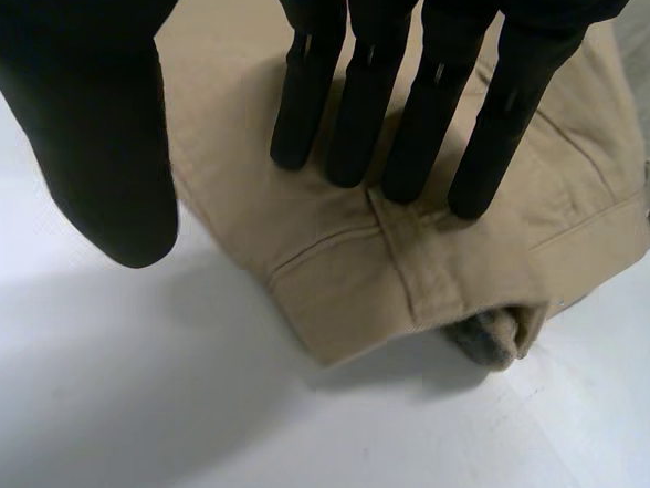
(1) Tell which is farther away: the surface at (7, 336) or the surface at (268, 339).
Solution: The surface at (268, 339)
(2) Of the two, the surface at (357, 419) and the surface at (101, 333), which one is farther back?
Solution: The surface at (357, 419)
(3) The surface at (479, 464) and the surface at (101, 333): distance in mm?
Solution: 152 mm
(4) How far is the surface at (440, 97) from where the picture was taken in mm?
Solution: 136 mm
(5) What is the direct line distance between the surface at (94, 287) and the surface at (7, 336) in mm?
Solution: 27 mm
(6) Depth reading at the surface at (94, 287) in mm?
Solution: 136 mm
(7) Say the depth of the surface at (479, 464). (in mm)
Solution: 176 mm
